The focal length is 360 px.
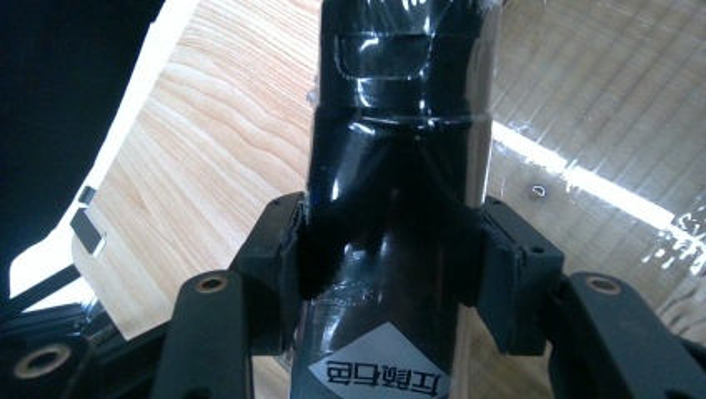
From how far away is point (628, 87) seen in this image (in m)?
0.178

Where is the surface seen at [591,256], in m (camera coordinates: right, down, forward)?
(0.120, 0.029, 0.181)

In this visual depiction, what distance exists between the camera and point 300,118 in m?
0.255

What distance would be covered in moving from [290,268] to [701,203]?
19.6 cm

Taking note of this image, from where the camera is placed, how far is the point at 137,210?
31.5 centimetres

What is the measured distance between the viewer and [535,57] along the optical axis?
0.643 feet

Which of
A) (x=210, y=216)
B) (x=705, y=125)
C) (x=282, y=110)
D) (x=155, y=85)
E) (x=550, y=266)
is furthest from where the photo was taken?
(x=155, y=85)

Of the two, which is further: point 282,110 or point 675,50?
point 282,110

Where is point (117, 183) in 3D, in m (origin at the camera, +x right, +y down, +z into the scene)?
(-0.214, -0.014, 0.327)

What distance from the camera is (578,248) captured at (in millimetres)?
183

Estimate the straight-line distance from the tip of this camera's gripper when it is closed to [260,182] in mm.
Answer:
172

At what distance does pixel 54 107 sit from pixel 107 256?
80.5 centimetres

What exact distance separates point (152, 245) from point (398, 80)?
0.301 m

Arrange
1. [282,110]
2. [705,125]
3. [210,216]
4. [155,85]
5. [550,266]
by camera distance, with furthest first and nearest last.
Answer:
[155,85] > [210,216] > [282,110] > [705,125] > [550,266]

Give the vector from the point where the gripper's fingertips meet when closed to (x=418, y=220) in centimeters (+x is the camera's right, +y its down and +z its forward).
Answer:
(0.5, -0.2, -3.6)

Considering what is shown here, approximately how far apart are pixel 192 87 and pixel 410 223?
28.2 cm

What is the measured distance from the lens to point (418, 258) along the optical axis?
7.7 cm

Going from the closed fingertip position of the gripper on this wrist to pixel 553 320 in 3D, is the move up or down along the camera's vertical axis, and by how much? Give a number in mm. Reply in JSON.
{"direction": "down", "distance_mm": 17}

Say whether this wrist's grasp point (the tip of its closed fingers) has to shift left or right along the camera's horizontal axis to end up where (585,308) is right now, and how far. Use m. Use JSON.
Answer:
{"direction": "right", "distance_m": 0.030}

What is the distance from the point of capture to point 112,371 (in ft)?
0.191

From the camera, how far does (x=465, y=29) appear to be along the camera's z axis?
6.9cm

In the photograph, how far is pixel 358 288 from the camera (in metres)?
0.079

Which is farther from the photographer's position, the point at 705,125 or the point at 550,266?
the point at 705,125

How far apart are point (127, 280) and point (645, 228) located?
0.371m

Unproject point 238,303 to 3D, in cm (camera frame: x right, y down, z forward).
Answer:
(-2.0, 1.8, 6.3)

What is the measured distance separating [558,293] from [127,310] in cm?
34.6
